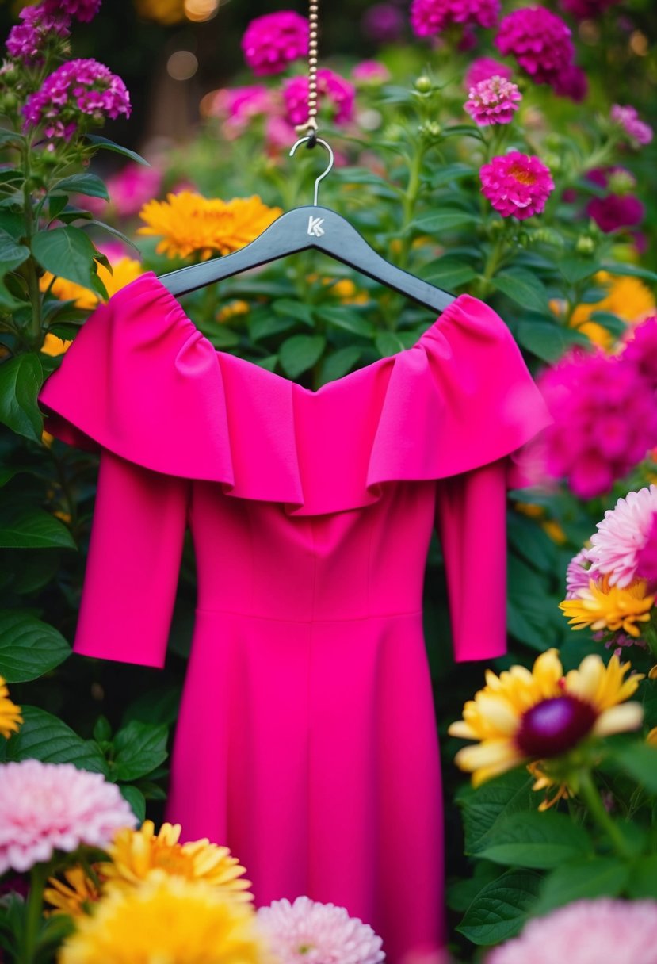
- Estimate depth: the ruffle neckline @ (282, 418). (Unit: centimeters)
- 183.9 cm
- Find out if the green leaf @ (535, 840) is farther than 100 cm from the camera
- yes
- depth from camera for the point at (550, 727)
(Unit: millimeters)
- 1415 mm
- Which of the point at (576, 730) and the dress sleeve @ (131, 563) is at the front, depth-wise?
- the point at (576, 730)
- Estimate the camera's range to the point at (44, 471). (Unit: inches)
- 77.6 in
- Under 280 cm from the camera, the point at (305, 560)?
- yes
